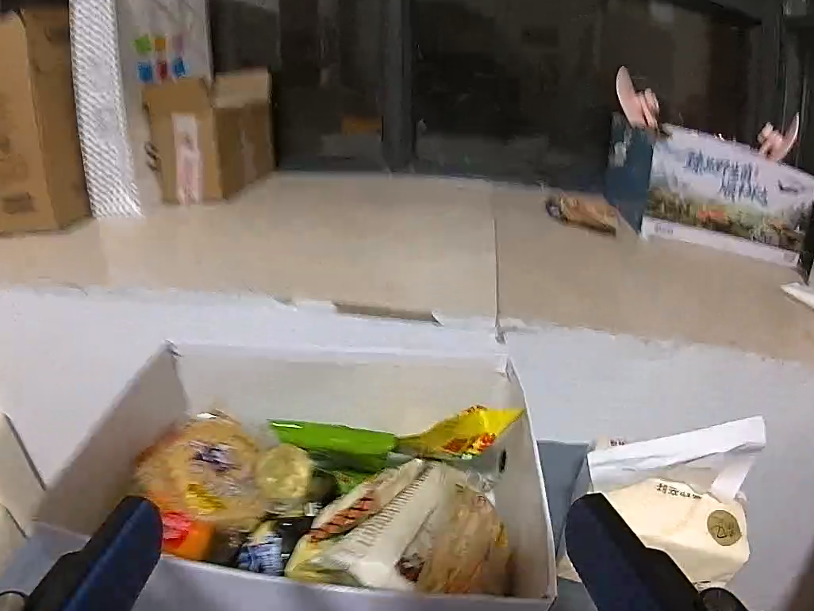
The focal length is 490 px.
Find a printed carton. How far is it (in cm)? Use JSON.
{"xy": [726, 191], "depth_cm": 51.3}
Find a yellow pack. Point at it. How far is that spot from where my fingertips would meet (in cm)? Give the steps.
Where the fingertips would meet: pixel (362, 494), depth ≈ 12.9 cm
Yellow pack: pixel (470, 431), depth ≈ 29.7 cm
Forward = object depth - fingertip depth = 29.7 - 12.9 = 16.8 cm
Right of the fingertips ≈ 6.9 cm
Down from the fingertips ≈ 0.8 cm
Distance = √(forward² + right² + down²) = √(16.8² + 6.9² + 0.8²) = 18.2 cm
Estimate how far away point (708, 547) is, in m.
0.243
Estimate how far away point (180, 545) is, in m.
0.277
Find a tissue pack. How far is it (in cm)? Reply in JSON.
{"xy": [677, 509], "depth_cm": 26.6}
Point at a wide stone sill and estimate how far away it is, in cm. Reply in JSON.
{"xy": [368, 240], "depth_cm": 55.7}
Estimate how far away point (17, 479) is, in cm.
72.0
